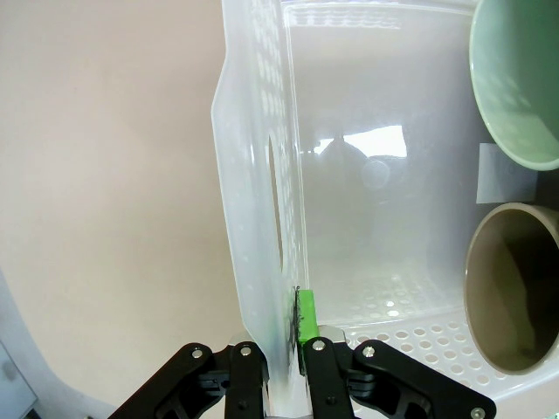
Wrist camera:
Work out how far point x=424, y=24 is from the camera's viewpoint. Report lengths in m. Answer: Roughly 0.167 m from the viewpoint.
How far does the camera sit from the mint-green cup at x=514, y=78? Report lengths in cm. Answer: It's about 14.7 cm away.
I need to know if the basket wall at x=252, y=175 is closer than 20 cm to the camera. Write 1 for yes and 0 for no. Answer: 1
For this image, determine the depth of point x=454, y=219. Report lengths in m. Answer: It's about 0.202 m away.
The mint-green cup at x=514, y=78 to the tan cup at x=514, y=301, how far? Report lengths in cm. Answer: Straight line: 15.3 cm.
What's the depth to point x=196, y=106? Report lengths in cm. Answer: 19.1 cm or so.
